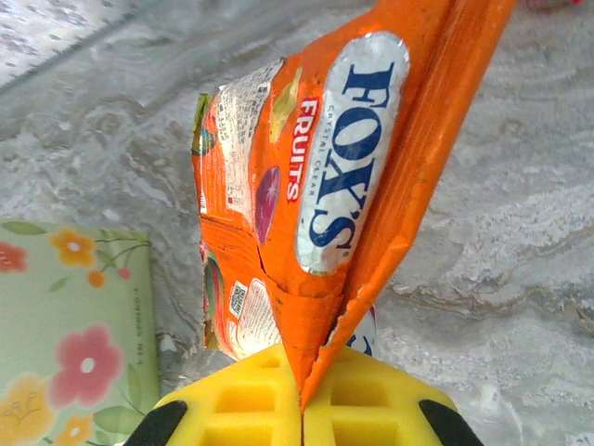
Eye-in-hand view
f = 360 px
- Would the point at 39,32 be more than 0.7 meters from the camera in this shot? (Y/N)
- N
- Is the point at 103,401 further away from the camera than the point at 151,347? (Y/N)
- N
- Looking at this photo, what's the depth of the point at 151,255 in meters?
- 0.409 meters
